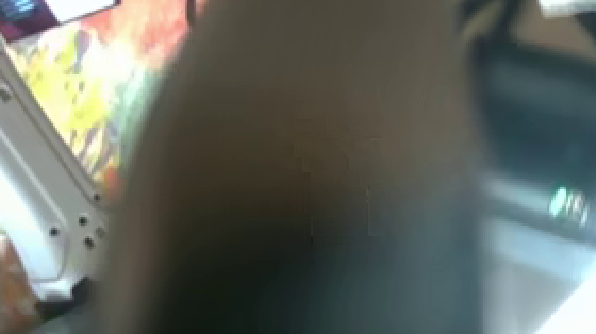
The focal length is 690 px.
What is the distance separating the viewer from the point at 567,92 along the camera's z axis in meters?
0.193

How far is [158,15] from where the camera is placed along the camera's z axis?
7.999 feet

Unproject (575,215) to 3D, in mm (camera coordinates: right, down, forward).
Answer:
(82, 15, 199)

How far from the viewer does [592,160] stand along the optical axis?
7.50 inches

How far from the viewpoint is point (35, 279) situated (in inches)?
17.50

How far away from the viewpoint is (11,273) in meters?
3.117

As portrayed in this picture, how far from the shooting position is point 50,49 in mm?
2493

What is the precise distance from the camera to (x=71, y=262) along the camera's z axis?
43.4 cm

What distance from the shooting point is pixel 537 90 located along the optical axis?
0.641 feet

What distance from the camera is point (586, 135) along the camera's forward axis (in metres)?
0.190

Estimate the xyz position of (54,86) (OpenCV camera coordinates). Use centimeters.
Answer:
(-86.3, -29.8, 257.3)

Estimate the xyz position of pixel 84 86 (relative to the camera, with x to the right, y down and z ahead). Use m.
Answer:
(-0.759, -0.299, 2.572)
